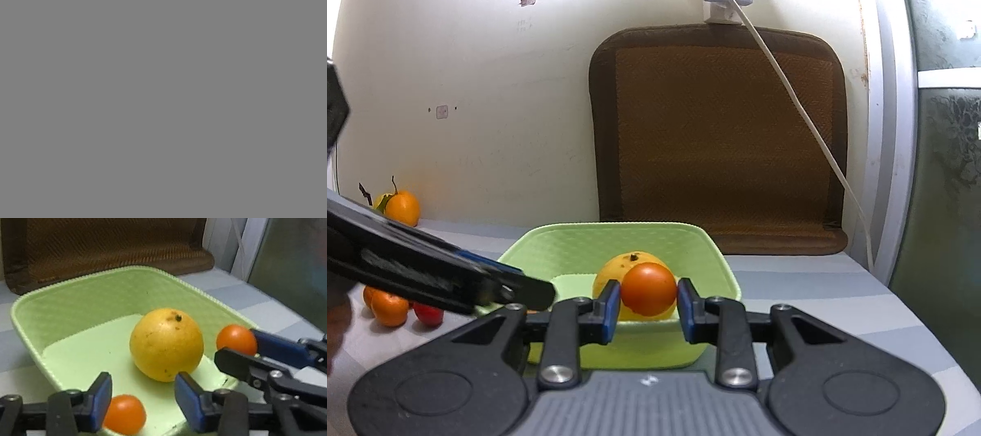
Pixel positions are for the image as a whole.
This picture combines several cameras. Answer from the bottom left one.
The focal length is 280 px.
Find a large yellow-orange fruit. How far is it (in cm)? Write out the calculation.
Location: (165, 344)
Endpoints: (132, 358), (200, 329)
Apparent size = sqrt((200 - 132)^2 + (358 - 329)^2) = 74 px
Physical size: about 6.0 cm
Distance from the camera = focal length * physical size / apparent size = 280 * 6.0 / 74 = 22.7 cm
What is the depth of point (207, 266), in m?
0.500
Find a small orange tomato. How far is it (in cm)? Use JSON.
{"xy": [124, 414], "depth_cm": 15.7}
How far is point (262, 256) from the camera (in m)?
0.518
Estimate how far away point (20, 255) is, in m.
0.353
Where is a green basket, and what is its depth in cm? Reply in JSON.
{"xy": [73, 300], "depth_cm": 26.3}
